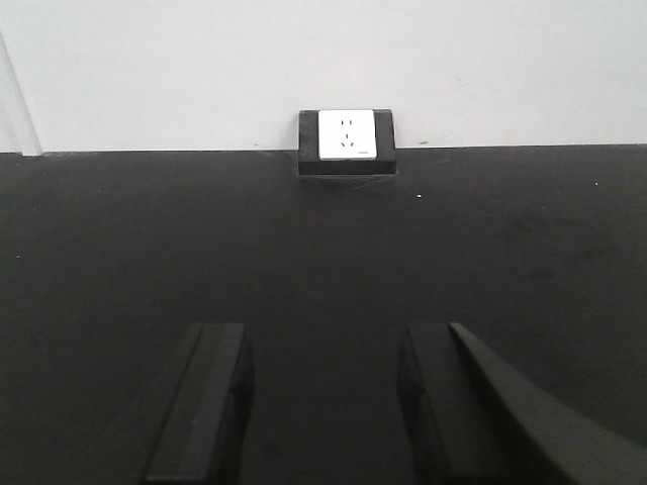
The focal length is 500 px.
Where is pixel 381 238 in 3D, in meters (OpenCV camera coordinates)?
(0.072, 0.015, 0.611)

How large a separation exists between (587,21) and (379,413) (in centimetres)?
62.1

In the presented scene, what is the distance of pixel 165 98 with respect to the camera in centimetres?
76.3

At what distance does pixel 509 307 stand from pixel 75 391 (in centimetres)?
41.5

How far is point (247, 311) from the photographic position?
51.1 centimetres

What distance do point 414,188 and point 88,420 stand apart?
486 millimetres

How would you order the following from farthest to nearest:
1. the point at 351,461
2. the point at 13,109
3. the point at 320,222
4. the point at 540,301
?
the point at 13,109
the point at 320,222
the point at 540,301
the point at 351,461

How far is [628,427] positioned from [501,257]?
221 millimetres

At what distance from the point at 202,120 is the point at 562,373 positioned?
60.3cm

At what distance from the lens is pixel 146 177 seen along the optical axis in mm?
741

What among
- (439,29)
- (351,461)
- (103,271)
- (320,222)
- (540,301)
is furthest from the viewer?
(439,29)

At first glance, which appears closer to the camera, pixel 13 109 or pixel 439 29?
pixel 439 29

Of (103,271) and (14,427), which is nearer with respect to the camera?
(14,427)

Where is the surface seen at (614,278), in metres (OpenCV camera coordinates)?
(0.317, 0.056, 0.548)

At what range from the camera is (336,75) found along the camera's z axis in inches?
29.32

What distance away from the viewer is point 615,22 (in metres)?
0.705

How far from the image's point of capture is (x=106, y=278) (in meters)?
0.556

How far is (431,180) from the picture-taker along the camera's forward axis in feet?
2.379

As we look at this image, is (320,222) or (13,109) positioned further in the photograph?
(13,109)

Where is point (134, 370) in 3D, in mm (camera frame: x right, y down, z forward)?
(-169, 129, 452)

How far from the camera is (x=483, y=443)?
80mm

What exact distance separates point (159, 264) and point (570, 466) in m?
0.556

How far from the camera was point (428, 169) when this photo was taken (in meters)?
0.753
